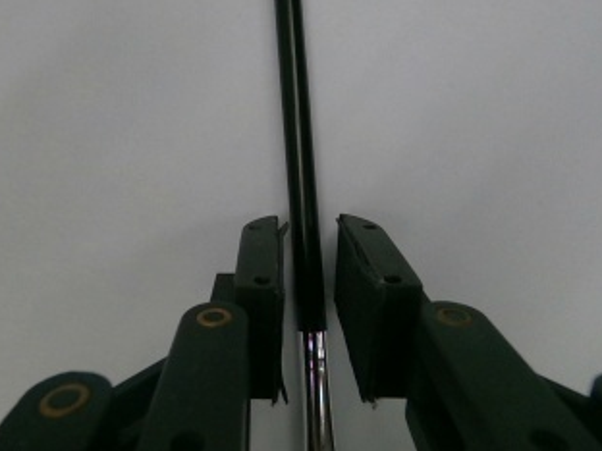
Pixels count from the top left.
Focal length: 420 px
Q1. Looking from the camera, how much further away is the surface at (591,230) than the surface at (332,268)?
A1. approx. 0.02 m

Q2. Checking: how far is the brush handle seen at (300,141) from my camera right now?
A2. approx. 0.11 m

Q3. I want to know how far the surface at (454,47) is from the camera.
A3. approx. 0.12 m

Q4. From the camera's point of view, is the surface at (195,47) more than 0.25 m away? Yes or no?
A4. no

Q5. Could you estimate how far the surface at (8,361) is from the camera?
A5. approx. 0.11 m

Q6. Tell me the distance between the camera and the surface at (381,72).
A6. approx. 0.12 m

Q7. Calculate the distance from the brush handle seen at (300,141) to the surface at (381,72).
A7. approx. 0.03 m

